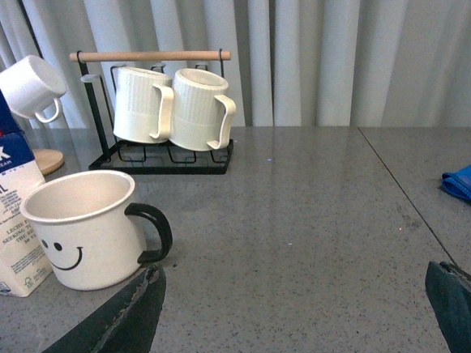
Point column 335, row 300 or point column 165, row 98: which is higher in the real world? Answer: point column 165, row 98
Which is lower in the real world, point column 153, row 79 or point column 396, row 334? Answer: point column 396, row 334
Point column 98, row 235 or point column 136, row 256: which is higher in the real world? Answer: point column 98, row 235
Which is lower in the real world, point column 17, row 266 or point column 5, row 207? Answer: point column 17, row 266
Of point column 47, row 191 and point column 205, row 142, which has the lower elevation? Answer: point column 205, row 142
